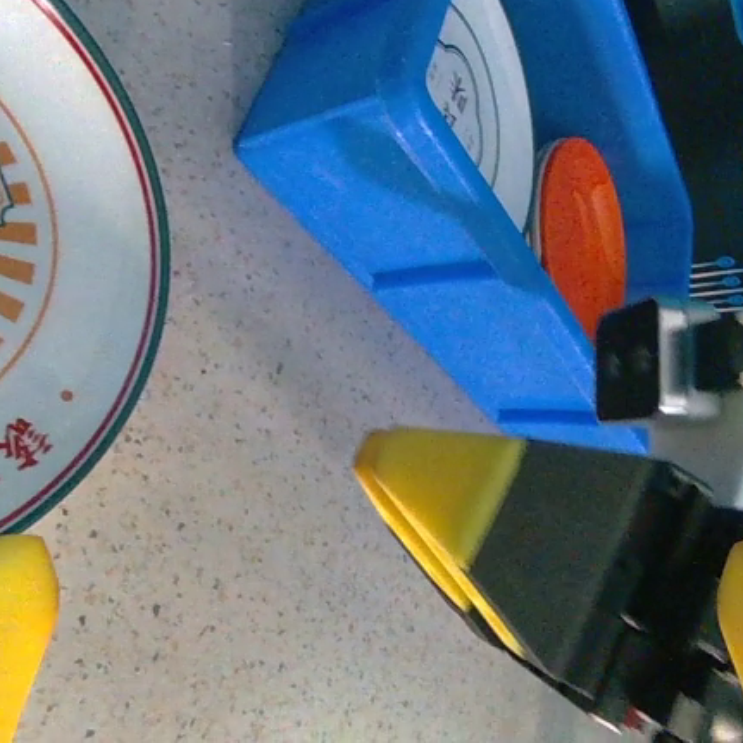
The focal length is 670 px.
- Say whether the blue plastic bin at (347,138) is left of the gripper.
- Yes.
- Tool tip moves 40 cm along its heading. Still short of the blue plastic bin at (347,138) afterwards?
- No.
